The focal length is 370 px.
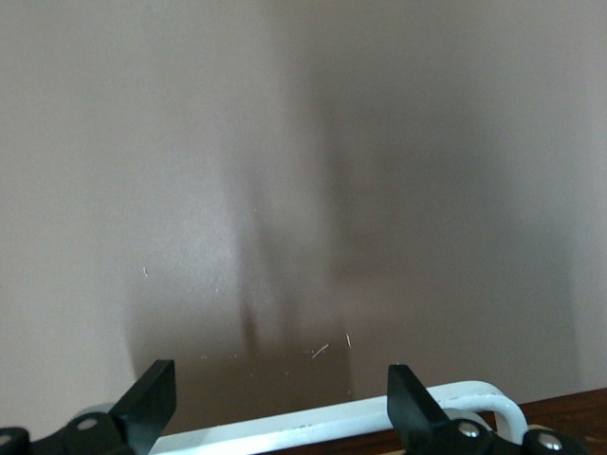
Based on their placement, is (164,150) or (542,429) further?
(164,150)

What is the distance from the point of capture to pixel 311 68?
273 mm

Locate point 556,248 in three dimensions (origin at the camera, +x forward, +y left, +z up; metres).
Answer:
(0.295, -0.202, -0.014)

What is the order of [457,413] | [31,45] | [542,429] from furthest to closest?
[31,45] > [457,413] > [542,429]

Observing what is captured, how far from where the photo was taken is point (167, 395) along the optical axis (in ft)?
0.470

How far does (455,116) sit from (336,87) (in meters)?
0.095

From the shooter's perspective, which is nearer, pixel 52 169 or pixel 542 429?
pixel 542 429

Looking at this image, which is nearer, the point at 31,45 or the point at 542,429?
the point at 542,429

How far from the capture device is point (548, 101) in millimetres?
284

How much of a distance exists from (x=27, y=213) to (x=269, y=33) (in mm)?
224

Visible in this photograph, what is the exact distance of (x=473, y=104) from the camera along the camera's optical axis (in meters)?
0.282

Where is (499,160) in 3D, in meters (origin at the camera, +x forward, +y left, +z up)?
(0.287, -0.151, 0.056)

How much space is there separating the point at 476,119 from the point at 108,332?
329mm

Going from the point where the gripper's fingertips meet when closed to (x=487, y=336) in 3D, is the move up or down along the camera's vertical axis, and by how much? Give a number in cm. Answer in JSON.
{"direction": "down", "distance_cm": 2.3}

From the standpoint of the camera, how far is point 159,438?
0.465 feet

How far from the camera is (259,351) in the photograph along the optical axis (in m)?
0.291

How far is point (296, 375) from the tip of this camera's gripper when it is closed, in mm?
141

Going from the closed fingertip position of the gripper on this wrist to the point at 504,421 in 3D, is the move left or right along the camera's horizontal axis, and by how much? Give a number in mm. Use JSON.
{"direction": "right", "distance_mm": 94}

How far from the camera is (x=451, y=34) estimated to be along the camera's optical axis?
10.85 inches

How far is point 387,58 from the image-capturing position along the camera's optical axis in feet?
0.903

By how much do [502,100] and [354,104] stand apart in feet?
0.379

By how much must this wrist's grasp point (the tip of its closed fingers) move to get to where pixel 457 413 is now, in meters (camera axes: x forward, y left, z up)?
(-0.019, -0.071, -0.010)

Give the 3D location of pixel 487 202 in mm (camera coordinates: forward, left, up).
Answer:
(289, -144, 23)

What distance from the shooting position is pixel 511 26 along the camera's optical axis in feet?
0.909

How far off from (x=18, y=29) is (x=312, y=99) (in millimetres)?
213

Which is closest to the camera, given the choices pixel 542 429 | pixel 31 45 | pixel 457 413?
pixel 542 429

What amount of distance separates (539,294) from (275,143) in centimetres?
24.5
